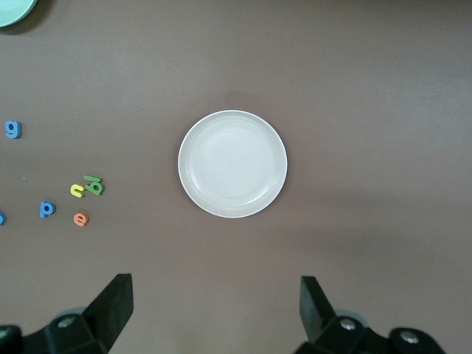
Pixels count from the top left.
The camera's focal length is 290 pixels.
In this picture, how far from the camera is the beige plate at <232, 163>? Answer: Estimated at 0.54 m.
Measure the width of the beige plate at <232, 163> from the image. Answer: Looks like 0.20 m.
